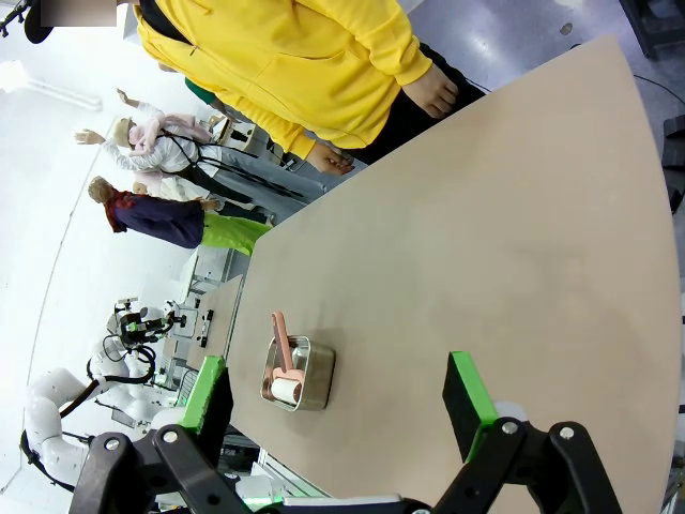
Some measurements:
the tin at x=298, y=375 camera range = 638 mm
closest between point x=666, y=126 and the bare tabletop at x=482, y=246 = the bare tabletop at x=482, y=246
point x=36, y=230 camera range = 2810 mm
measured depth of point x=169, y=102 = 3437 mm
